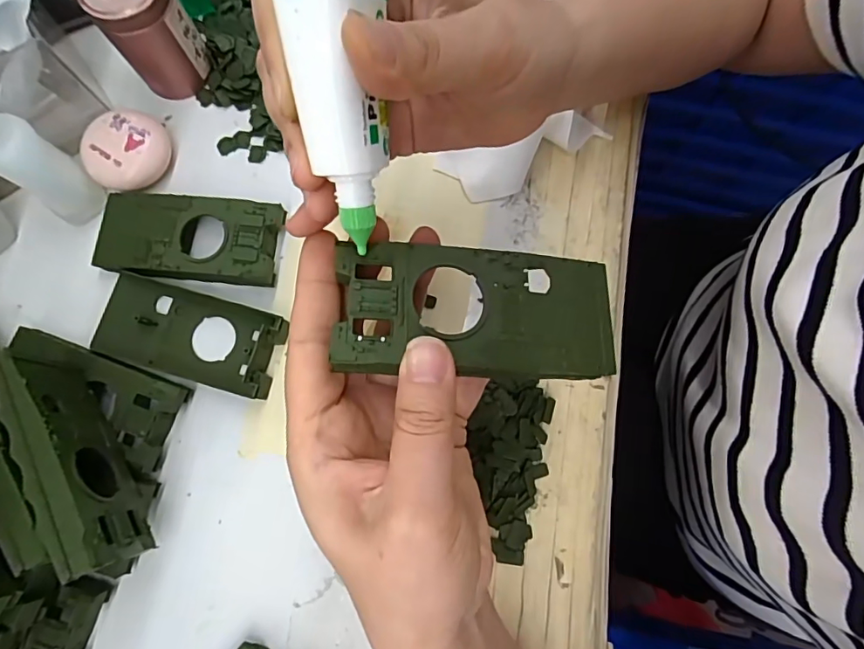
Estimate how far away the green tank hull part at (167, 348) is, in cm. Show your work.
Endpoints: (102, 313), (271, 362)
Physical size: about 9.8 cm
Size in the image = sqrt((271 - 102)^2 + (362 - 313)^2) = 176 px
Focal length: about 500 px
Depth = focal length * physical size / size in the image = 500 * 9.8 / 176 = 27.8 cm
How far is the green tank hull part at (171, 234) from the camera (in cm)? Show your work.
Endpoints: (100, 229), (278, 245)
Physical size: about 10.3 cm
Size in the image = sqrt((278 - 100)^2 + (245 - 229)^2) = 179 px
Depth = focal length * physical size / size in the image = 500 * 10.3 / 179 = 28.8 cm
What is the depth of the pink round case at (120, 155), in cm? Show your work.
Endpoints: (79, 150), (173, 150)
Physical size: about 5.6 cm
Size in the image = 173 - 79 = 94 px
Depth = focal length * physical size / size in the image = 500 * 5.6 / 94 = 29.8 cm
